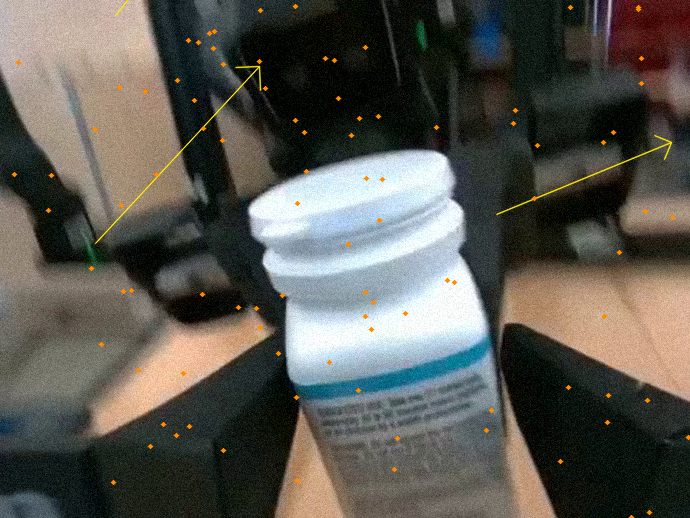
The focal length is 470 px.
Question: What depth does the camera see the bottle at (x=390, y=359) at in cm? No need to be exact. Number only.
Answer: 8

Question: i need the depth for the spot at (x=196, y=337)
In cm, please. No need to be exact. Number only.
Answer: 43

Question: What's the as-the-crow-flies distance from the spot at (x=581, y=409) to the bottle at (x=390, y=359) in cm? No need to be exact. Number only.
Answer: 3

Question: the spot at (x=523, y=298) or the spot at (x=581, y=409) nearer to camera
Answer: spot at (x=581, y=409)

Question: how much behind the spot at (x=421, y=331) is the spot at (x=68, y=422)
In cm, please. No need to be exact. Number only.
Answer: 26

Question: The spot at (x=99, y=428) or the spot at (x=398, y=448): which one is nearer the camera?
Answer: spot at (x=398, y=448)

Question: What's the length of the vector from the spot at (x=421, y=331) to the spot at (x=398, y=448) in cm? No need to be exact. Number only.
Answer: 2

